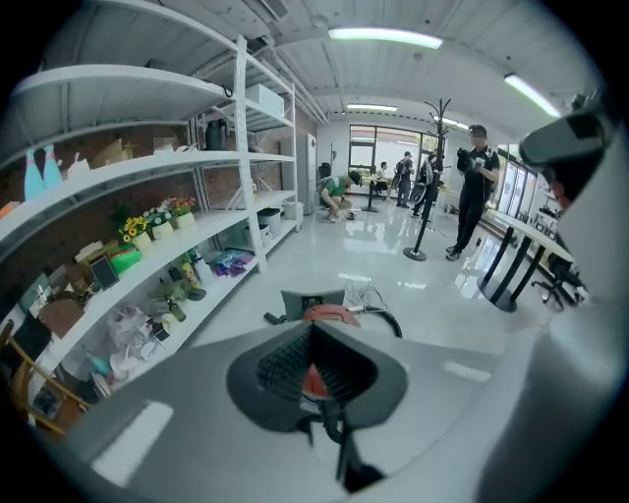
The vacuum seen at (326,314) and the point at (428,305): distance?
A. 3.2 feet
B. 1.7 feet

A.

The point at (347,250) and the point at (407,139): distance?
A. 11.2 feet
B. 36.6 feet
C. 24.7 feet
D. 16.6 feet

D.

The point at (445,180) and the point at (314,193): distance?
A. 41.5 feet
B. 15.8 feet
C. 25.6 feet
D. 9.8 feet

B.

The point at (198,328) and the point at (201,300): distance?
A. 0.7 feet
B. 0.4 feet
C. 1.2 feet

A.

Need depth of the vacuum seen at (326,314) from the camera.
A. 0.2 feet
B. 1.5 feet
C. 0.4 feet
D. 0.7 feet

B.

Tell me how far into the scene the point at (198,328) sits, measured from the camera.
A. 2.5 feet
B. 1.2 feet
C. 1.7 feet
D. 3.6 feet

A.

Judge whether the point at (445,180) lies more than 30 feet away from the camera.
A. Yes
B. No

B.

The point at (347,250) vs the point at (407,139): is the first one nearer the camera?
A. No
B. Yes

B.

